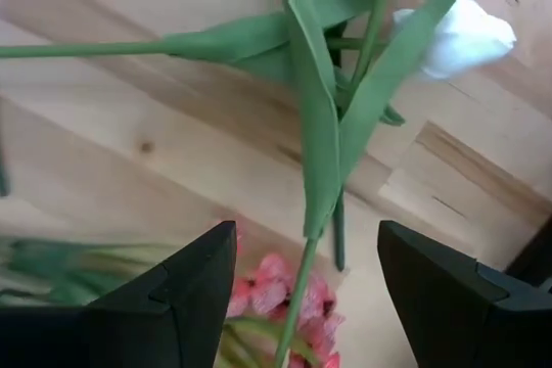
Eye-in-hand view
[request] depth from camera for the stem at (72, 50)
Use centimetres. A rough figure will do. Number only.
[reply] 14
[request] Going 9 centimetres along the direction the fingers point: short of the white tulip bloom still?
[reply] No.
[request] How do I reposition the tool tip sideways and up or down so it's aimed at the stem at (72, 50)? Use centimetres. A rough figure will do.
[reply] left 10 and up 6
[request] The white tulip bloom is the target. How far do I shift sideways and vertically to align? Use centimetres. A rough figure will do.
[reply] right 6 and up 6
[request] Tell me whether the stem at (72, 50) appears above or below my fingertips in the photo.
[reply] Above.
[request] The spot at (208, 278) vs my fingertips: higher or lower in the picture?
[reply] Lower.
